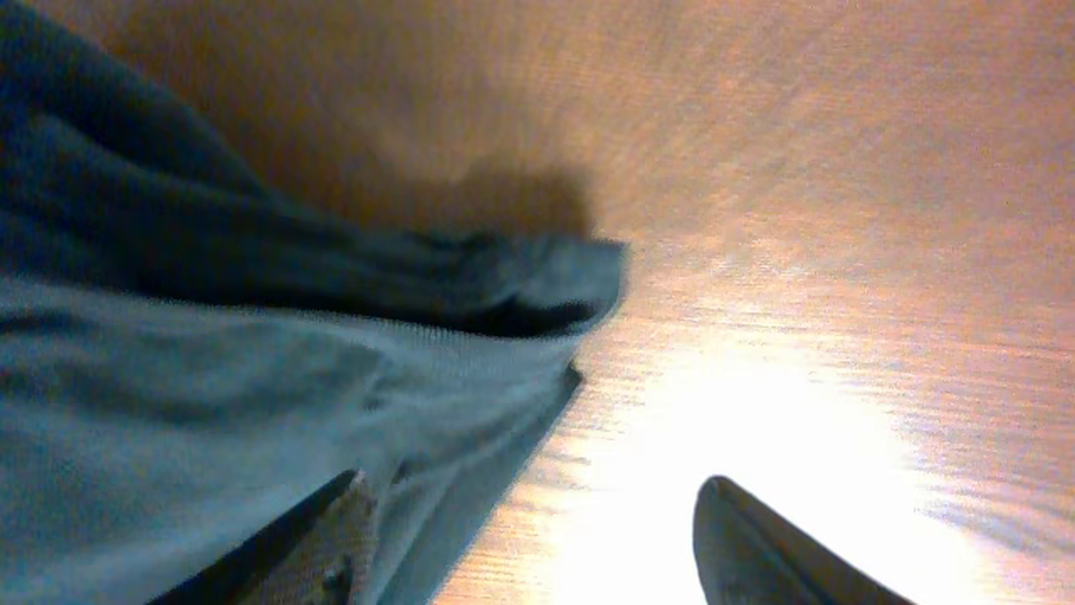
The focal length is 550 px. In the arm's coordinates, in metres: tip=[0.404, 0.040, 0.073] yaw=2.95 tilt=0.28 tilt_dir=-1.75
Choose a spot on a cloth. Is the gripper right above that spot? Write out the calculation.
Cloth: pixel (256, 347)
Where the gripper would land: (534, 374)
Offset right in the image ~ -0.087 m
Offset up in the image ~ 0.009 m
Image right, in the arm's axes = (cos(yaw), sin(yaw)) = (cos(2.95), sin(2.95)) = (-0.982, 0.190)
Image up, in the arm's axes = (-sin(yaw), cos(yaw)) = (-0.190, -0.982)
Move = offset right * image right + offset up * image up = -0.087 * (-0.982, 0.190) + 0.009 * (-0.190, -0.982) = (0.084, -0.025) m
Goal = tip + move = (0.404, 0.040) + (0.084, -0.025) = (0.488, 0.015) m
Length of the move = sqrt(0.084**2 + (-0.025)**2) = 0.088 m
Lined up (within 0.02 m)? 0.088 >= 0.02, so no
